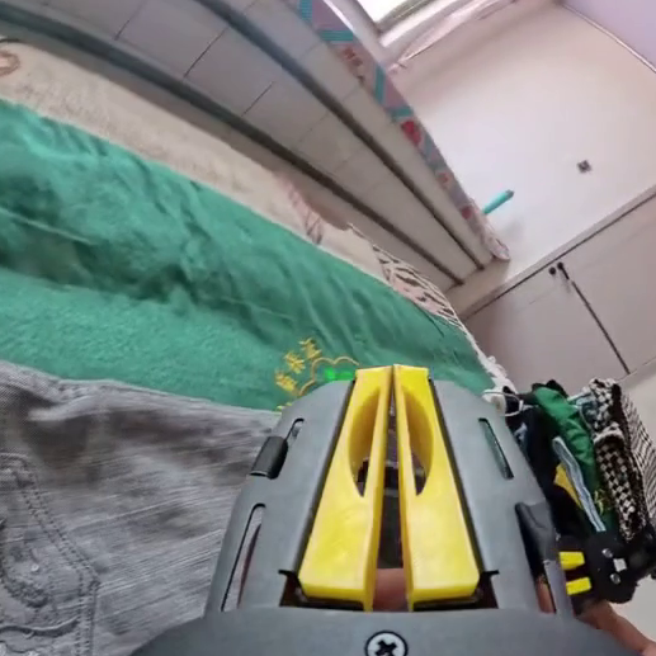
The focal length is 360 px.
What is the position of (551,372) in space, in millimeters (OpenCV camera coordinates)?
(2039, 370, 2831)

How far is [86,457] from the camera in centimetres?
22.7

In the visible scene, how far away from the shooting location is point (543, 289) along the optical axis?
9.948ft

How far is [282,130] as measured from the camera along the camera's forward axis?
1432 millimetres

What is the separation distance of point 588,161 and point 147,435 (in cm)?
419.6

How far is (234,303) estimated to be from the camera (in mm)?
503

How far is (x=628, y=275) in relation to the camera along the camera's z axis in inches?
100.90

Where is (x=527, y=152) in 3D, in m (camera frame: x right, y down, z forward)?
(2.027, -1.962, 3.220)

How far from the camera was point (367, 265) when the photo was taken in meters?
1.074

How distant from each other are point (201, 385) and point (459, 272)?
3.346 meters

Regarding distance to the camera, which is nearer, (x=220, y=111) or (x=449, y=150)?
(x=220, y=111)

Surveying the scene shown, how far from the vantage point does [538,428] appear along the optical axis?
0.939 metres

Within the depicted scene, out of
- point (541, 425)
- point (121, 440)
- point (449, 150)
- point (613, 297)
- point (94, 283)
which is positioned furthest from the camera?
point (449, 150)

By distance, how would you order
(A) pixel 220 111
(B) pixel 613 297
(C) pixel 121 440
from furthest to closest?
(B) pixel 613 297 > (A) pixel 220 111 > (C) pixel 121 440

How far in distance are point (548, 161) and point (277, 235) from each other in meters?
3.718

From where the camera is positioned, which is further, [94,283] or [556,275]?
[556,275]

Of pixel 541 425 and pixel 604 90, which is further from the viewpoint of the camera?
pixel 604 90

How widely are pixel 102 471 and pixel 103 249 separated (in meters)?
0.257

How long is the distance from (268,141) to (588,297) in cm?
302.6

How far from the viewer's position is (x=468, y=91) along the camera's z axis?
368.3 centimetres

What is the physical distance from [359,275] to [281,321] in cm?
38.7

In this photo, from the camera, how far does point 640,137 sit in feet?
8.293

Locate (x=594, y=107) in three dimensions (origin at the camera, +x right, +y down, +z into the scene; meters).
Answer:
(2.743, -2.589, 2.818)
